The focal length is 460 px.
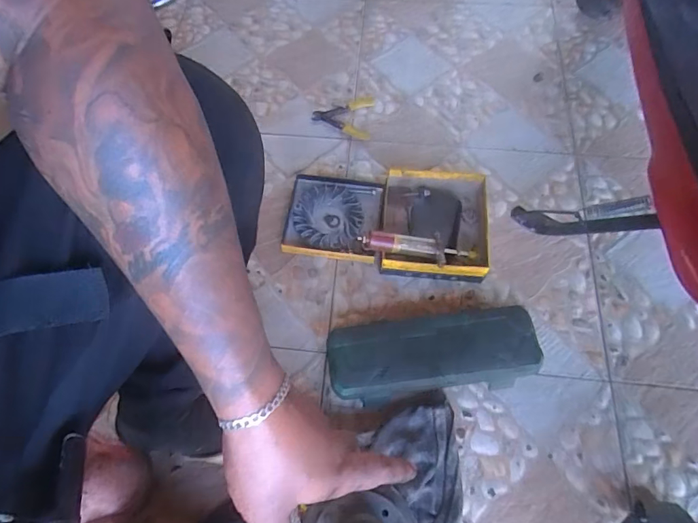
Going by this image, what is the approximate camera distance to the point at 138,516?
1.883 ft

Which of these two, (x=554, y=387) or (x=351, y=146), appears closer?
(x=554, y=387)

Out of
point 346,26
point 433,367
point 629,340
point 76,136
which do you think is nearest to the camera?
point 76,136

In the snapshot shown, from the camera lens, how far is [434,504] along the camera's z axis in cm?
57.6

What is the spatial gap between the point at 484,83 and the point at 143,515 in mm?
916

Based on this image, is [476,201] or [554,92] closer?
[476,201]

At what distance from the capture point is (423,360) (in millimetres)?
616

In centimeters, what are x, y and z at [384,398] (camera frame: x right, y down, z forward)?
(4.7, 18.7, 62.6)

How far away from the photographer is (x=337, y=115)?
851 mm

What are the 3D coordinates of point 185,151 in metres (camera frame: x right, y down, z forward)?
(-0.085, -0.057, 0.231)

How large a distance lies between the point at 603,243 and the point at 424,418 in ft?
1.333

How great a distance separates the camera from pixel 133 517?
572mm

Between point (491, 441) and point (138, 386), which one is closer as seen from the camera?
point (138, 386)

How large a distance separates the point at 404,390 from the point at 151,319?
0.361m

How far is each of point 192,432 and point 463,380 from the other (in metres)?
0.350

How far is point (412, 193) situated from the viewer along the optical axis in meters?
0.766

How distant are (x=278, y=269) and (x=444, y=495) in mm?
394

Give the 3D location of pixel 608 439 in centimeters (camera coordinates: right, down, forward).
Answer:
(34.3, 23.6, 62.5)

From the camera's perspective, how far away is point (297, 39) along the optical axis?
0.934m

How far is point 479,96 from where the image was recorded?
88.6cm

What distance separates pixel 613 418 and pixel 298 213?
0.540m

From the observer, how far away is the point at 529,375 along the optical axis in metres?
0.660

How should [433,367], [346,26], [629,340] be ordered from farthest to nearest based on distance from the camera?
1. [346,26]
2. [629,340]
3. [433,367]
